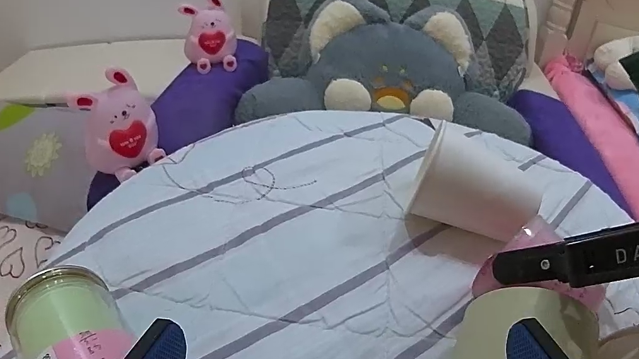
Question: The location of the white paper cup near <465, 186>: how do I move the pink-labelled jar near <62, 317> there, using the camera's left/right, up/down and forward/back?
1. right: 203 millimeters, then up: 63 millimeters, then forward: 110 millimeters 2. right: 203 millimeters, then down: 63 millimeters, then forward: 110 millimeters 3. left: 203 millimeters, then down: 63 millimeters, then forward: 110 millimeters 4. left: 203 millimeters, then up: 63 millimeters, then forward: 110 millimeters
Answer: 1

Question: I need the white headboard near <602, 1> at the pink-labelled jar. Do I move it left or right in the picture?
1. left 2. right
Answer: 1

Question: To put the white headboard near <602, 1> at the white paper cup, which way in the frame must it move? Select up or down.
1. down 2. up
Answer: 1

Question: in the frame, does the pink-labelled jar sit left or right of the grey plush?
1. left 2. right
Answer: 1

Question: Please state whether the white paper cup is down or up from the grey plush in the image frame.
1. down 2. up
Answer: 1

Question: If the robot picked up the pink-labelled jar and set it down at the white headboard near <602, 1>, would the object move farther from the camera or closer to the camera?
1. closer 2. farther
Answer: 2

